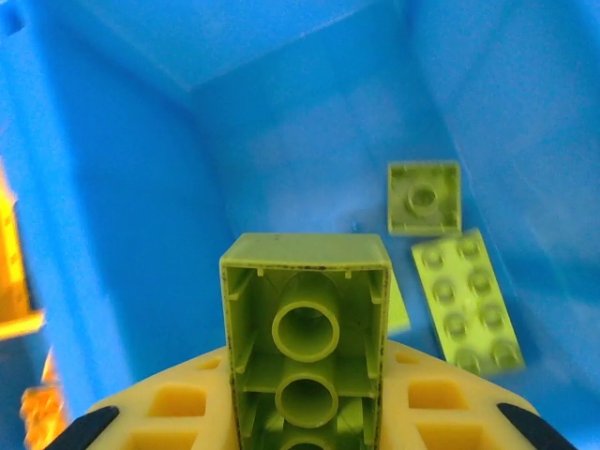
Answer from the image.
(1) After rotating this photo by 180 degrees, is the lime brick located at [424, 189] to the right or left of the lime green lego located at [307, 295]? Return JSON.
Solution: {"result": "left"}
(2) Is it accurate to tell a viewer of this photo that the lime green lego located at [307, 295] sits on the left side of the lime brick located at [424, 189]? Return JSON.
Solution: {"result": "yes"}
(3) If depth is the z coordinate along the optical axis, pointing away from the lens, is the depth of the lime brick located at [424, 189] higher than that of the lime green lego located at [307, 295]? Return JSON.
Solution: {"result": "yes"}
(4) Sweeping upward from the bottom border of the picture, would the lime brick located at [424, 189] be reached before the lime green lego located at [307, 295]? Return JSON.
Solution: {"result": "no"}
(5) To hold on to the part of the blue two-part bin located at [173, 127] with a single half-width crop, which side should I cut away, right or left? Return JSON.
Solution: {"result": "right"}
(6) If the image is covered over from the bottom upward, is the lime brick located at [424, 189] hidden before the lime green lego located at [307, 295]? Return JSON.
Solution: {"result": "no"}
